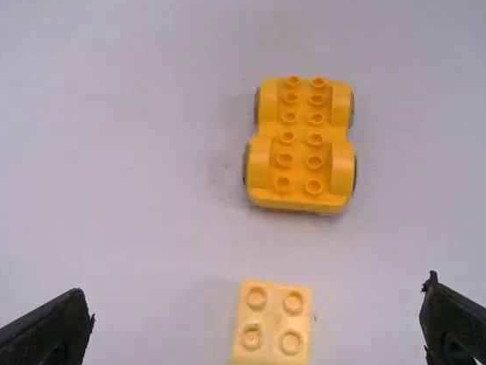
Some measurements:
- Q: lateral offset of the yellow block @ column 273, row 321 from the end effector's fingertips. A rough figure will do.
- Right by 8 mm
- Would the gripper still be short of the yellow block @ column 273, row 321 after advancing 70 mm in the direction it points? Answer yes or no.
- No
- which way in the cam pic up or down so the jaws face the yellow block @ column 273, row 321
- Down
